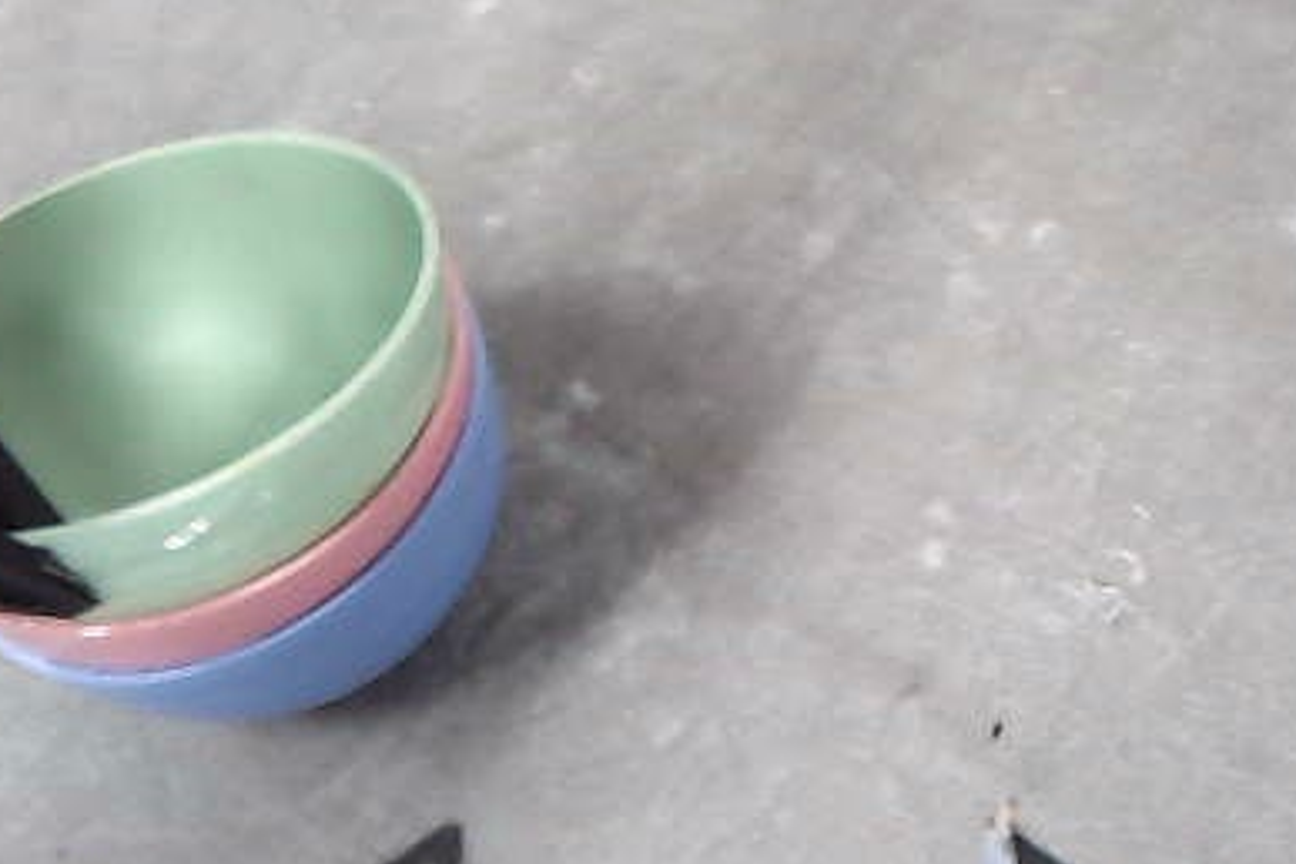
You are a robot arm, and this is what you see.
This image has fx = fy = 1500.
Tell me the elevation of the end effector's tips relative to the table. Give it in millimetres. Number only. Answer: 225
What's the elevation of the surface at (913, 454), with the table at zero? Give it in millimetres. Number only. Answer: 0
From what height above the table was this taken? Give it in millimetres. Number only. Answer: 350
